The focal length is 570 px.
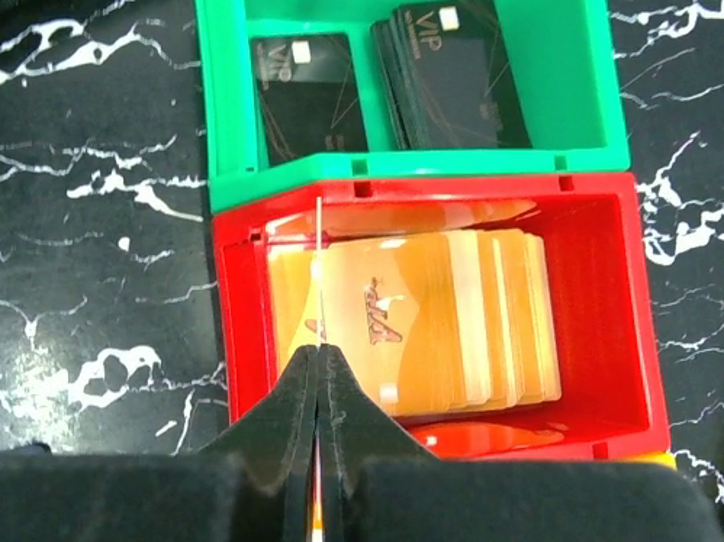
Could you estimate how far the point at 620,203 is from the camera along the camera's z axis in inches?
9.86

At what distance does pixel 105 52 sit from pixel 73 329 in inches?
5.47

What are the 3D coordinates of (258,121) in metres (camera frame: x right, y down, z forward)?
(-0.053, -0.077, 0.291)

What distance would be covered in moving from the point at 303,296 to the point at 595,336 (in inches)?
5.48

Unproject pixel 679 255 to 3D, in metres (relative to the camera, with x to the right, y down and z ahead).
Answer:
(0.191, -0.009, 0.354)

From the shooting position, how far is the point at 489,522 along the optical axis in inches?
1.26

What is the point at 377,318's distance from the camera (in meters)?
0.283

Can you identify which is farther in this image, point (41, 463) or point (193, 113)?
point (193, 113)

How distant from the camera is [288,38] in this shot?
30.3cm

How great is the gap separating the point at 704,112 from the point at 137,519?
16.80 inches

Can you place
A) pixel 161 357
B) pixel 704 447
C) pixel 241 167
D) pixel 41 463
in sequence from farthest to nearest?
pixel 704 447 → pixel 161 357 → pixel 241 167 → pixel 41 463

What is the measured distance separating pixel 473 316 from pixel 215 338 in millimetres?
128

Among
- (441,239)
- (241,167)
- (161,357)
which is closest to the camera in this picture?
(241,167)

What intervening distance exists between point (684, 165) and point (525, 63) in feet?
0.450

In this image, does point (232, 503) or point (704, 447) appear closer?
point (232, 503)

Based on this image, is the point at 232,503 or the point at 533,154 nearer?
the point at 232,503

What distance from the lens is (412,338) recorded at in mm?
282

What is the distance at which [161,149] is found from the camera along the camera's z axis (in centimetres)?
28.0

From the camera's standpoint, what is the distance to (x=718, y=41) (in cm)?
38.3

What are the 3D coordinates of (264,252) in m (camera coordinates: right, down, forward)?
(-0.042, -0.008, 0.241)

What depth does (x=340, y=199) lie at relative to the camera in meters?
0.217

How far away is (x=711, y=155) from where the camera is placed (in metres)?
0.370

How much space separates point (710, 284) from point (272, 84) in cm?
28.5
